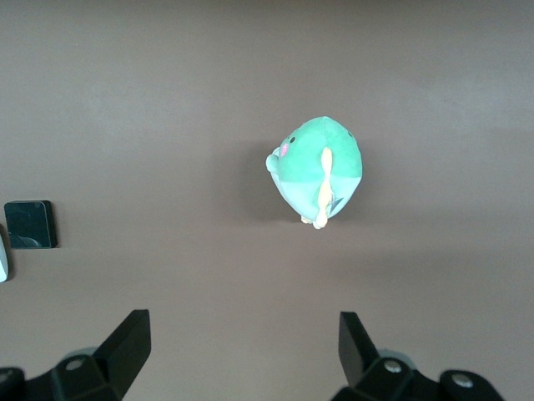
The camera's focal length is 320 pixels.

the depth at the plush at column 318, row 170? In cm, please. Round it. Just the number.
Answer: 36
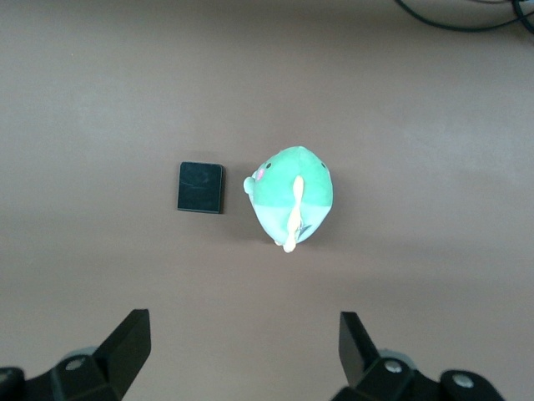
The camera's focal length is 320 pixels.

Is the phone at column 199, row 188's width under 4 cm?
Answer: no
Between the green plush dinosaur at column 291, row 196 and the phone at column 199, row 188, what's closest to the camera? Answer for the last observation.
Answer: green plush dinosaur
